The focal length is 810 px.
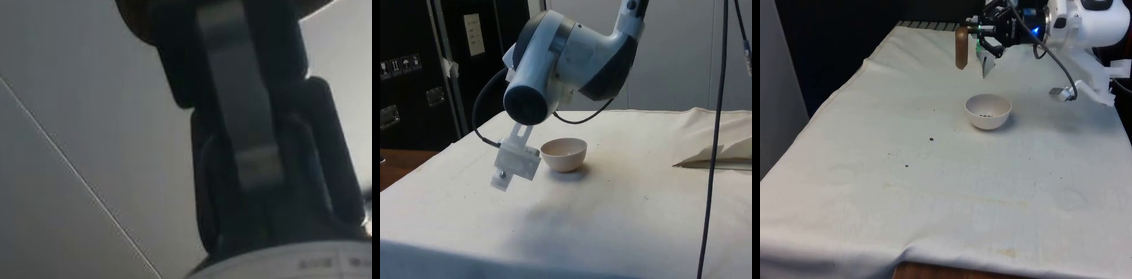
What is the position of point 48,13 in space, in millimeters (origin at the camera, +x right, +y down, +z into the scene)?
(-243, -222, 1413)

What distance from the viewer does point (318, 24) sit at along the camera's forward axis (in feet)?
5.09

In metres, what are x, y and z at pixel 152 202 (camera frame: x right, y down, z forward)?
(-0.072, 0.135, 1.724)

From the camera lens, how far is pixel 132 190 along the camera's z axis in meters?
1.69

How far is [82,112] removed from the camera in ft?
5.09

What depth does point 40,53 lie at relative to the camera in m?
1.46

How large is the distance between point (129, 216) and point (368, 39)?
0.61 meters

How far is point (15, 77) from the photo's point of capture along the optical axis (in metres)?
1.48

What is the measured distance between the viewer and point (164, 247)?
181.7 cm

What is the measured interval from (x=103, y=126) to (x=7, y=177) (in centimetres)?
22.2

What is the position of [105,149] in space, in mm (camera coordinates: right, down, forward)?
(-162, 20, 1617)

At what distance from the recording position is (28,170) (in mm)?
1611

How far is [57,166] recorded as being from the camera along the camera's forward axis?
63.69 inches

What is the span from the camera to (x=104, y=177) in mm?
1658
